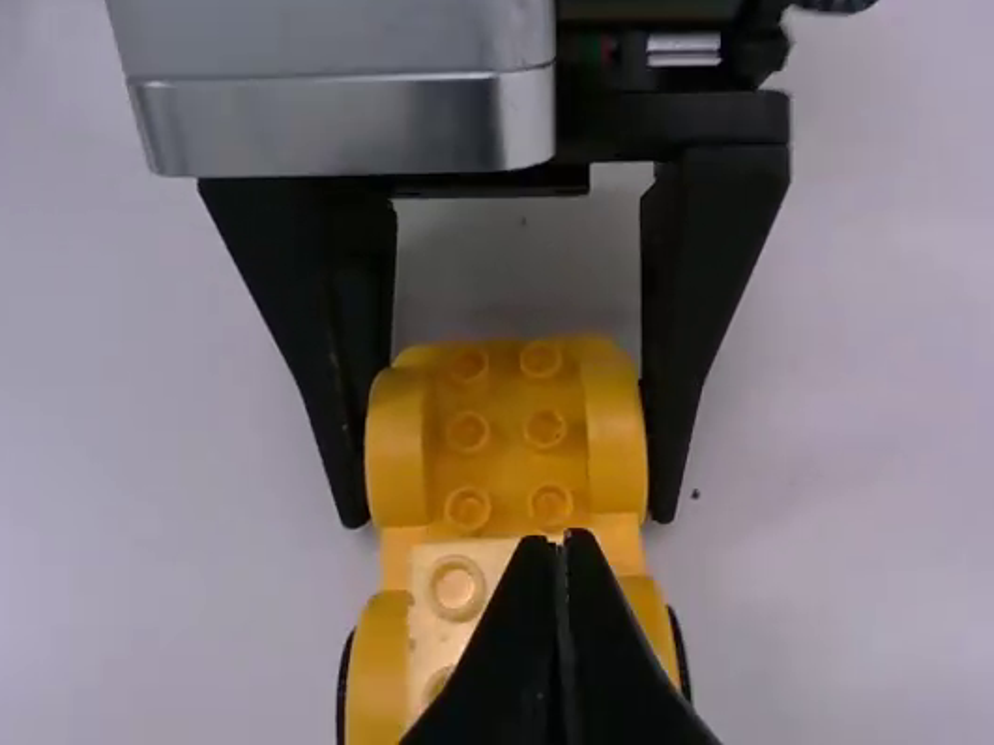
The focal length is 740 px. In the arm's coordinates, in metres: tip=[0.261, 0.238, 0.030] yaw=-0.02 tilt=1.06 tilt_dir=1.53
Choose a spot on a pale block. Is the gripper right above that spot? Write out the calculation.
Pale block: at (453, 575)
Going straight down, the gripper lands at: (545, 664)
Gap right in the picture ≈ -0.017 m
Gap up in the picture ≈ 0.011 m
Picture right, in the arm's axes = (cos(yaw), sin(yaw)) = (cos(-0.02), sin(-0.02)) = (1.000, -0.020)
Picture up, in the arm's axes = (-sin(yaw), cos(yaw)) = (0.020, 1.000)
Move = gap right × picture right + gap up × picture up = -0.017 × (1.000, -0.020) + 0.011 × (0.020, 1.000) = (-0.017, 0.011) m
Goal = tip + move = (0.261, 0.238) + (-0.017, 0.011) = (0.244, 0.249) m
Length of the move = √((-0.017)² + 0.011²) = 0.02025 m
Lined up (within 0.02 m)? 0.02025 ≥ 0.02, so no
